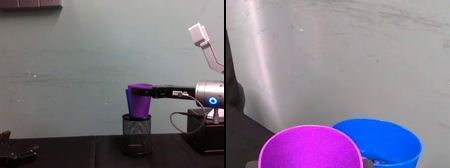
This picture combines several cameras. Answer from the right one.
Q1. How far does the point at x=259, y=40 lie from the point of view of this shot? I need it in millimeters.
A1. 1002

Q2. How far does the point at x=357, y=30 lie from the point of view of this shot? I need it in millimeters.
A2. 688

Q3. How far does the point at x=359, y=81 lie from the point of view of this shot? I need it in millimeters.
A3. 743

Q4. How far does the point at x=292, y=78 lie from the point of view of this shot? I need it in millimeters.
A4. 946

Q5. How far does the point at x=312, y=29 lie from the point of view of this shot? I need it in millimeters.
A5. 791

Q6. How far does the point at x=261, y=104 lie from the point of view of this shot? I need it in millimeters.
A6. 1132

